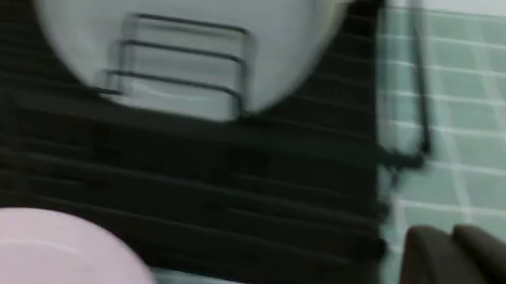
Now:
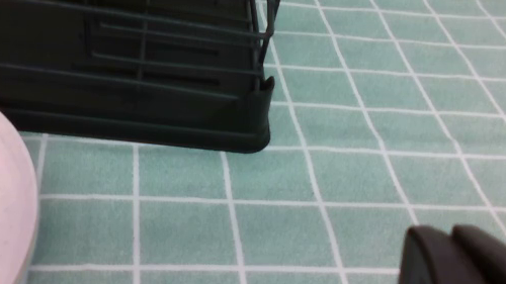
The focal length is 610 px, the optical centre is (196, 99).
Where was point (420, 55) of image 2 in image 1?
out of view
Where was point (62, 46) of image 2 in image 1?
[198, 188]
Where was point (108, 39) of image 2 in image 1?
[238, 182]
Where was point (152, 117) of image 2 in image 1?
[271, 270]
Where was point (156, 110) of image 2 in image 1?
[275, 263]
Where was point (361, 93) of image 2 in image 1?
hidden
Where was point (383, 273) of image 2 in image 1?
out of view
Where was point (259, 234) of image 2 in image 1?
out of view
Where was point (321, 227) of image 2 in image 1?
out of view
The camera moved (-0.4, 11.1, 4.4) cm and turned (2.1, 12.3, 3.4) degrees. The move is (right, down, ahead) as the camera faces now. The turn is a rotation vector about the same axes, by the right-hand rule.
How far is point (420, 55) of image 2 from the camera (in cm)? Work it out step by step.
Match in image 1: out of view, so can't triangulate
Depth by eye ≈ 47.0 cm
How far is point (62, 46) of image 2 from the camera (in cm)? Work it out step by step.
Match in image 1: (198, 188)
Lens distortion: small
Corrected for the turn = (198, 188) rotated by (-2.1, -12.3, -3.4) degrees = (71, 217)
Parallax in y = 217 - 46 = 171 px
Pixels from centre = 217 - 99 = 118 px
Depth = (focal length · move down - pixels from centre · move ahead) / parallax = (610 · 11.1 - 118 · 4.4) / 171 = (6771 - 519.2) / 171 = 6251.8 / 171 = 36.6 cm
